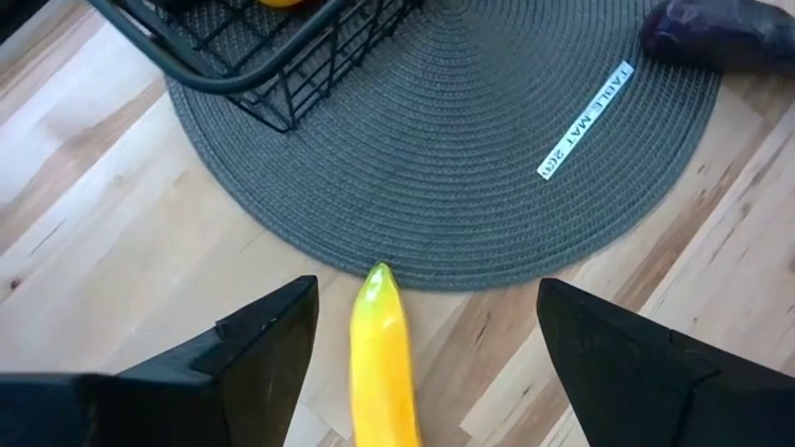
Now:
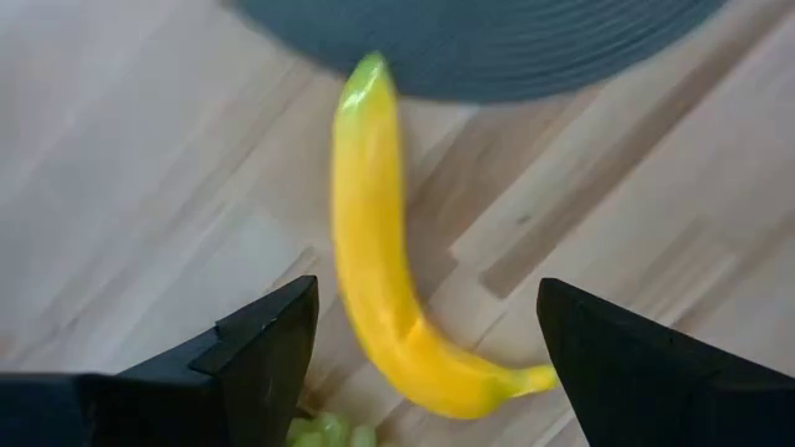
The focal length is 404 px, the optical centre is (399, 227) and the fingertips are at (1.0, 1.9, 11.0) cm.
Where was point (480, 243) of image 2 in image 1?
[488, 418]
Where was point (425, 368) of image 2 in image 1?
out of view
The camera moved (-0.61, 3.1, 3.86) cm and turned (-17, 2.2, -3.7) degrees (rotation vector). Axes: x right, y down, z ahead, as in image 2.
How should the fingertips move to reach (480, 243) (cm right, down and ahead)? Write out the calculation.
Same point in image 1: (488, 418)
Lens distortion: small
With the camera's turn undone = (488, 418) rotated by (17, -2.2, 3.7) degrees = (457, 289)
Disparity in y = 289 - 243 = 46 px
Pixels from centre = 289 - 227 = 62 px
Depth = (focal length * move down - pixels from centre * move ahead) / disparity = (404 * 3.1 - 62 * 3.86) / 46 = (1252.4 - 239.32) / 46 = 1013.08 / 46 = 22.0 cm
Right of the camera = (x - centre x) * depth / focal length = (480 - 399) * 22.0 / 404 = 4.4 cm
Down from the camera = (y - centre y) * depth / focal length = (243 - 227) * 22.0 / 404 = 0.9 cm
Offset = (right, down, depth) - fingertips = (4.4, 0.9, 22.0) - (1.0, 1.9, 11.0) = (3.4, -1.0, 11.0) cm
Between the fingers? no
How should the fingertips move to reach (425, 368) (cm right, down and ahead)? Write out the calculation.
Same point in image 1: out of view, so can't triangulate
Estimated depth ≈ 19.4 cm
Right of the camera = (x - centre x) * depth / focal length = (425 - 399) * 19.4 / 404 = 1.2 cm
Down from the camera = (y - centre y) * depth / focal length = (368 - 227) * 19.4 / 404 = 6.8 cm
Offset = (right, down, depth) - fingertips = (1.2, 6.8, 19.4) - (1.0, 1.9, 11.0) = (0.2, 4.9, 8.4) cm
Between the fingers? no
